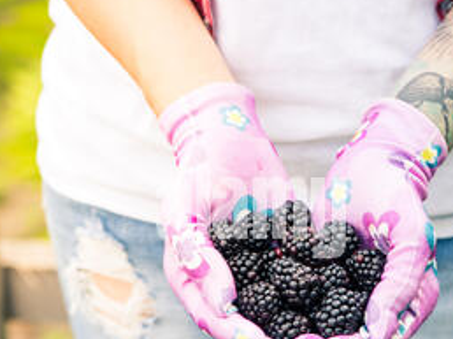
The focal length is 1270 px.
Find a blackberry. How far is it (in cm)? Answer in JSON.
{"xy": [295, 281], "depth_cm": 69.5}
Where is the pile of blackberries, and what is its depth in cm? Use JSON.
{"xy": [299, 271], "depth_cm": 70.0}
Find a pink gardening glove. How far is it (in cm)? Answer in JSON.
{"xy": [213, 195], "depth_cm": 70.9}
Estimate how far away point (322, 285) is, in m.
0.701
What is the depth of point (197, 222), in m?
0.697
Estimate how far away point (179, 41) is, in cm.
72.2
